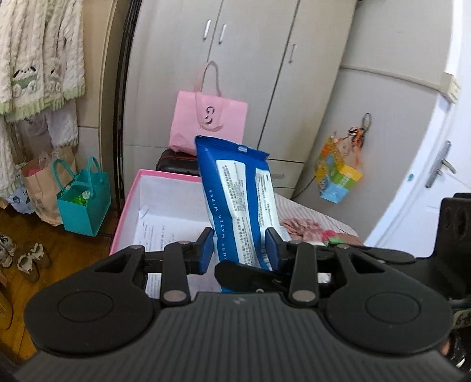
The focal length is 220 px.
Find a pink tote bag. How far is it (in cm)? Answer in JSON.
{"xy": [200, 114], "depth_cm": 89.8}
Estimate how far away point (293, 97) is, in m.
1.053
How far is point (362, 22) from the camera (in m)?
0.822
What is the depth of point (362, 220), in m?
0.816
